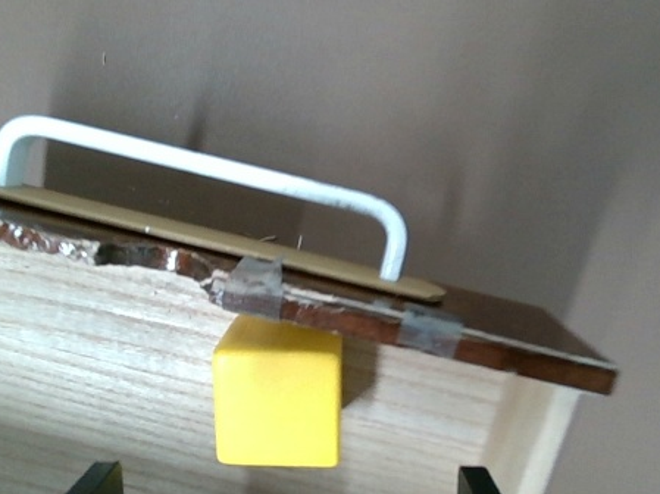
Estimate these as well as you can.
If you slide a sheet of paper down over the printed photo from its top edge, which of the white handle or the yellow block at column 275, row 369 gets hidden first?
The white handle
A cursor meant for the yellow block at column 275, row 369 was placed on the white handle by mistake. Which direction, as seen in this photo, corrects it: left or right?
Right
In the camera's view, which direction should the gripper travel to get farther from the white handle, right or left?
Right
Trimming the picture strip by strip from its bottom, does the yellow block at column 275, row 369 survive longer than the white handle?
No
